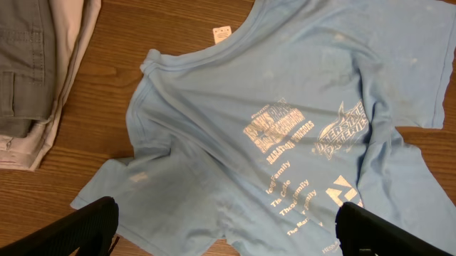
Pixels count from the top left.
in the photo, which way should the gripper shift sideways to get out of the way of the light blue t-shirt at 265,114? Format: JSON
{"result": "left"}
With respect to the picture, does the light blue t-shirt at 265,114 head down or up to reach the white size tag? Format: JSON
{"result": "up"}
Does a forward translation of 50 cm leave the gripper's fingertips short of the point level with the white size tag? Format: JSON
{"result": false}
